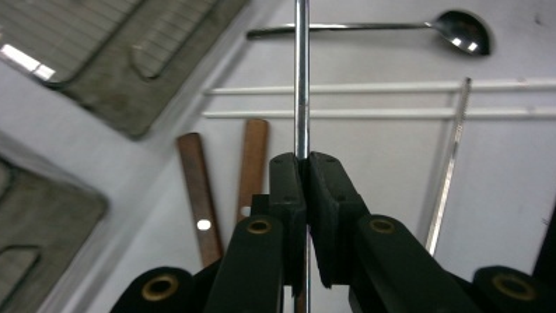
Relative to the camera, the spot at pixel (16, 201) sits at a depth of 0.129m.
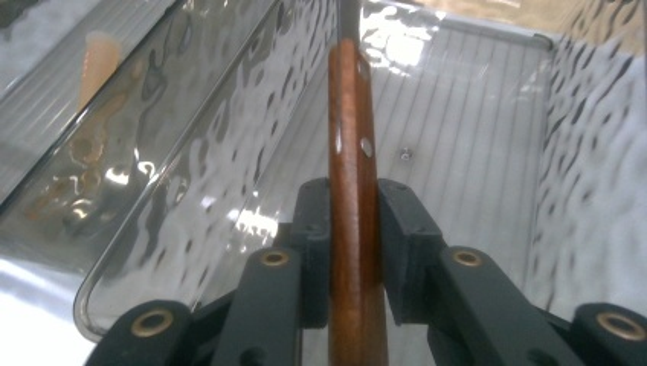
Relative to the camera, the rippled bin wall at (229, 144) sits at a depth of 0.144m.
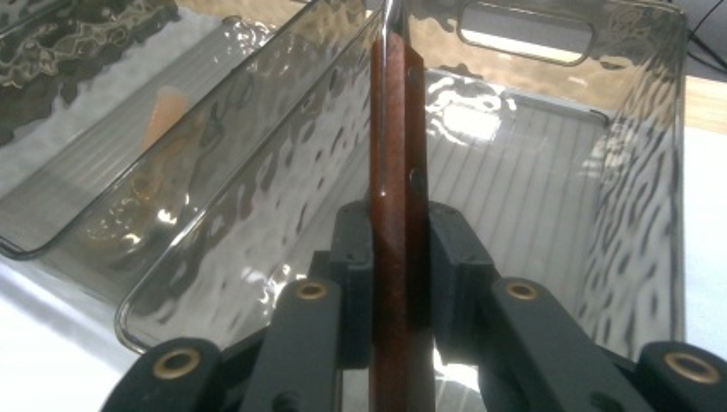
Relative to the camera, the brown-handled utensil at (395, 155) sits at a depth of 0.080m.
